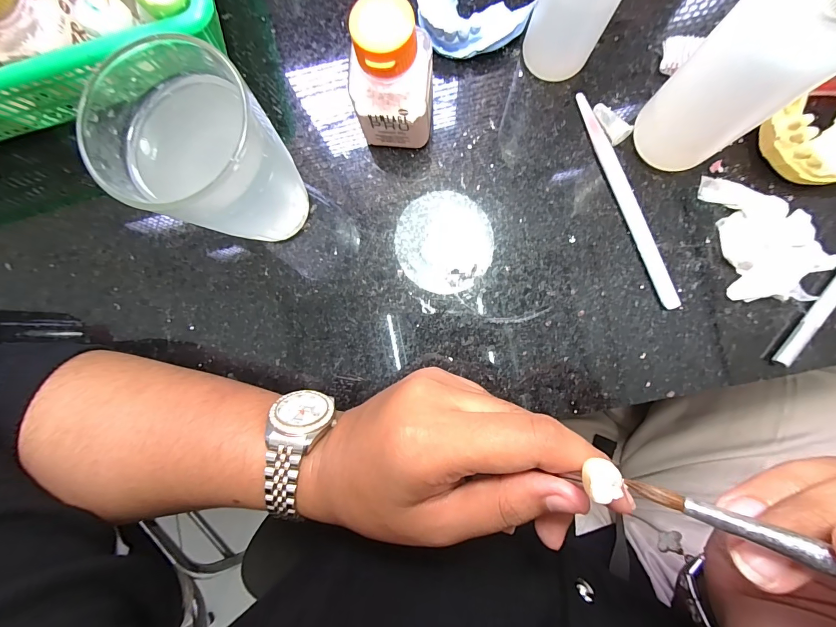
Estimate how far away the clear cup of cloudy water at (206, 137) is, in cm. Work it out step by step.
Edges: (79, 151), (290, 153)
True size ≈ 10.6 cm
Size in pixels = √((290 - 79)² + (153 - 151)²) = 211 px
Focal length ≈ 360 px
Depth = focal length · true size / size in pixels = 360 · 10.6 / 211 = 18.1 cm
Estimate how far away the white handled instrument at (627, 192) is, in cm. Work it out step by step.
Edges: (579, 93), (675, 309)
True size ≈ 14.1 cm
Size in pixels = √((675 - 579)² + (309 - 93)²) = 236 px
Depth = focal length · true size / size in pixels = 360 · 14.1 / 236 = 21.5 cm
